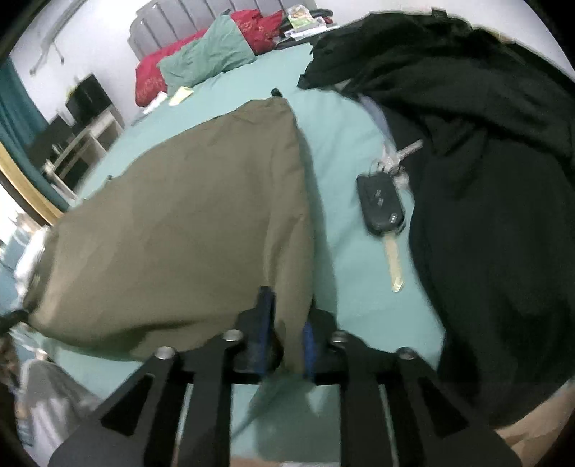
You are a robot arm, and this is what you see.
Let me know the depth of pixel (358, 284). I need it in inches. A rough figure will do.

About 6 in

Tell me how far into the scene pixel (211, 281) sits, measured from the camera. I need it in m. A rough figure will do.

About 0.15 m

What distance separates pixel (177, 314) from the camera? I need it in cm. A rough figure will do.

About 13 cm

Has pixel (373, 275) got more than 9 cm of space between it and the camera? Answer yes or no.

Yes

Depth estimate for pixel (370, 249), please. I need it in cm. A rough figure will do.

About 16 cm

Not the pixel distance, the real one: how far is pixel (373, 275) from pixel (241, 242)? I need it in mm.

About 98 mm

